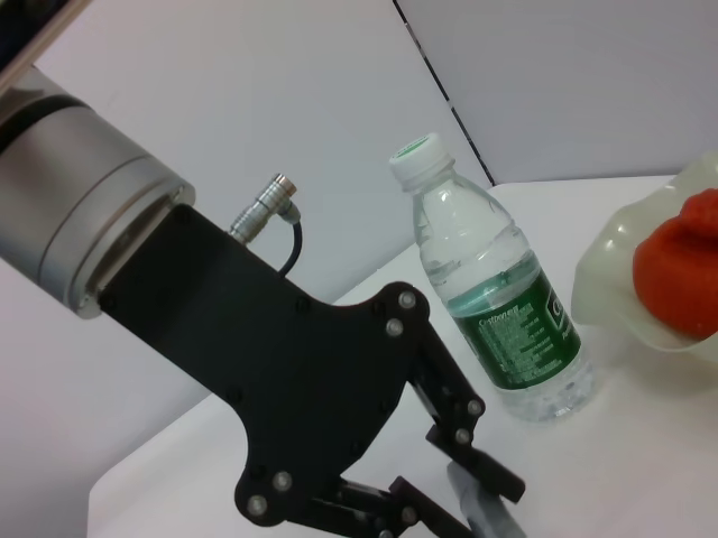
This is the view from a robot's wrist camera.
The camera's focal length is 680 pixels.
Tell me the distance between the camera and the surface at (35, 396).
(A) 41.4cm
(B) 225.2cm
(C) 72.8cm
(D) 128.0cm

C

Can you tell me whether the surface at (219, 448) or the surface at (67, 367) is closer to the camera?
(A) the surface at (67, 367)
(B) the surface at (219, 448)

B

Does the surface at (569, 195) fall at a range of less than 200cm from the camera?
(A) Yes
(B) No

A

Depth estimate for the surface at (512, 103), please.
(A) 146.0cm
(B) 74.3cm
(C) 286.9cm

B

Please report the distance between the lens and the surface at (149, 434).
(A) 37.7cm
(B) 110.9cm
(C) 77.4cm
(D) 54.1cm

C

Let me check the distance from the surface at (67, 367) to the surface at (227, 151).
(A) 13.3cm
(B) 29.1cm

B

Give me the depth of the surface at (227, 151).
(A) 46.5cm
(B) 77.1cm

B

